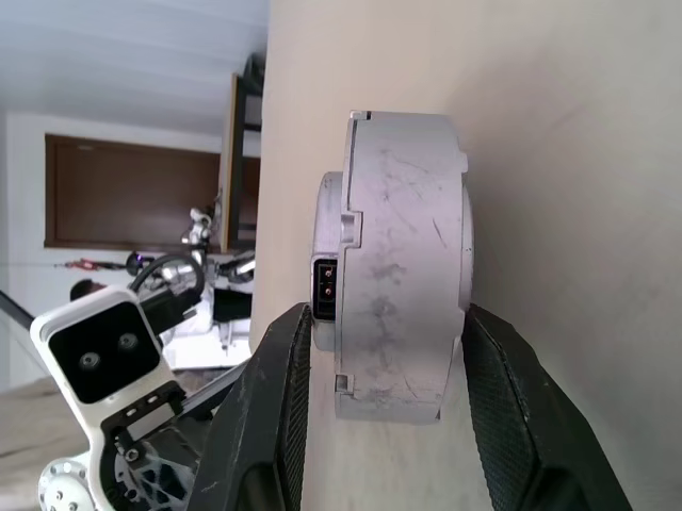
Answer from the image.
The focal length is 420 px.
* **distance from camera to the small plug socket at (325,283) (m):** 0.09
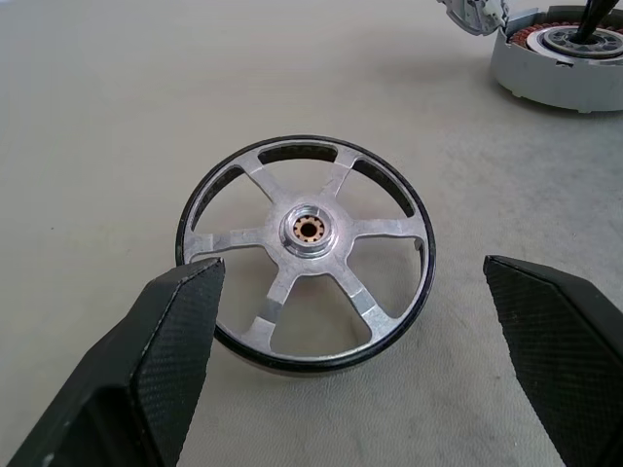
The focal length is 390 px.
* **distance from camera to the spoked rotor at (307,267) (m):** 0.09
